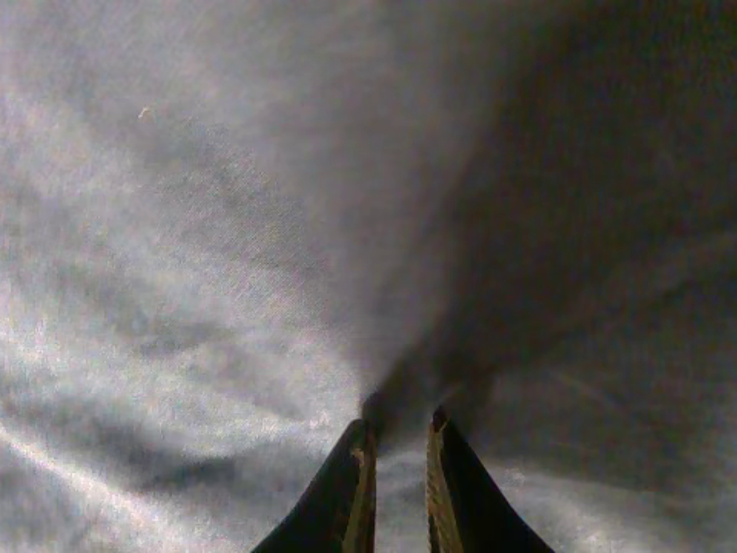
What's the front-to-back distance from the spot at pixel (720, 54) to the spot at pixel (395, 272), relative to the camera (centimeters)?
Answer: 2.6 centimeters
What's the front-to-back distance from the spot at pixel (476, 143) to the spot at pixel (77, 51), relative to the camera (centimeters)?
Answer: 2.2 centimeters
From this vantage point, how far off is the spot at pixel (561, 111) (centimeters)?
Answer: 7.4 centimeters
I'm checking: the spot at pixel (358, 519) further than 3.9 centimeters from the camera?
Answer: yes
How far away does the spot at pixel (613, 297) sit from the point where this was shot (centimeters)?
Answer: 8.0 centimeters
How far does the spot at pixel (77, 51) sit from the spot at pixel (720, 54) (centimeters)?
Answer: 11.3 centimeters
